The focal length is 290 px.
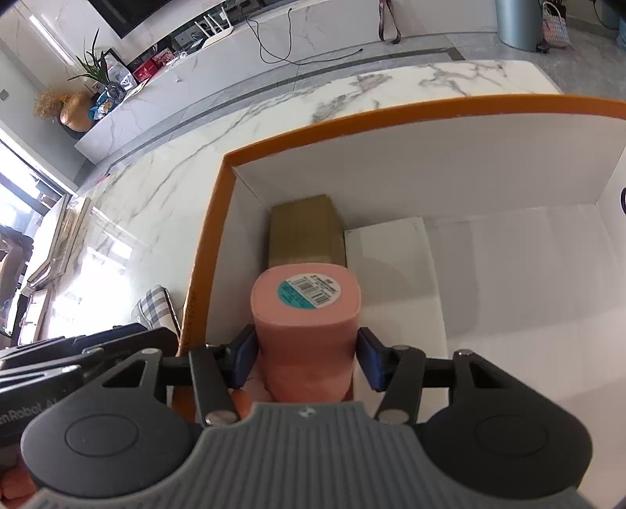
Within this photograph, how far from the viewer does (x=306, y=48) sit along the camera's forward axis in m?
1.243

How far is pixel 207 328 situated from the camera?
5.29 inches

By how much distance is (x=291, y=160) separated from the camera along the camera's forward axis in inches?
6.67

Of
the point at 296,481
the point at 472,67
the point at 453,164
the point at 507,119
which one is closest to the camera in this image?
the point at 296,481

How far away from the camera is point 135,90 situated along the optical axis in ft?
4.822

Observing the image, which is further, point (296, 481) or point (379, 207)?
point (379, 207)

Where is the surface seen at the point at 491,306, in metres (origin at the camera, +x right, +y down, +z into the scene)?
(0.129, 0.030, 0.178)

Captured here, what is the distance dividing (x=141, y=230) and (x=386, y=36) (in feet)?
4.844

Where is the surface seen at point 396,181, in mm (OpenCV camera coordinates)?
(57, -53, 180)

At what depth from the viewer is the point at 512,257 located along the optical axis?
0.602 feet

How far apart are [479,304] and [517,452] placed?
16.4cm

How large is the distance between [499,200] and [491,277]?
0.058m

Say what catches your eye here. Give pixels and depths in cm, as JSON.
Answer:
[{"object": "teal barcode label", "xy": [308, 291], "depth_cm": 13.4}, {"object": "brown carton", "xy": [305, 231], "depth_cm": 19.0}, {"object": "white flat box", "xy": [391, 274], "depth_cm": 18.8}]

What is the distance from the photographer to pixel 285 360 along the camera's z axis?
0.126m

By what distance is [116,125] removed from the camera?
5.540ft

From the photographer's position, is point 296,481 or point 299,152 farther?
point 299,152

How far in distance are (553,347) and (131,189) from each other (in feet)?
2.096

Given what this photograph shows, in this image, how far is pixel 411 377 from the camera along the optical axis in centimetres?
7.5
